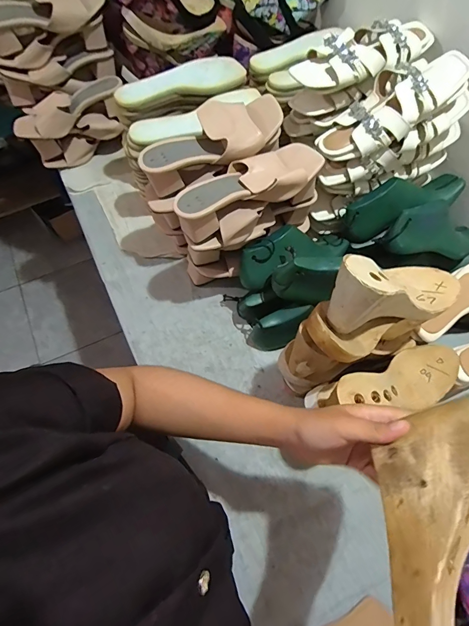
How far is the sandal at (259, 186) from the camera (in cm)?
52.9
